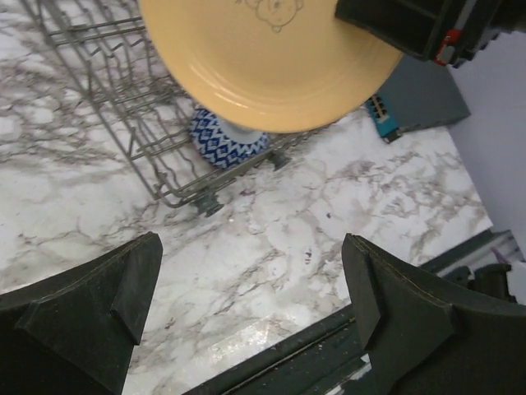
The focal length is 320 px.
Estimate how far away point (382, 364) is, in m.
0.105
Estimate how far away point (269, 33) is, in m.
0.256
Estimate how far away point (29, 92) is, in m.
0.384
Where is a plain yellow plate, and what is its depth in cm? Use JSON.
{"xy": [276, 66], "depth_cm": 26.9}
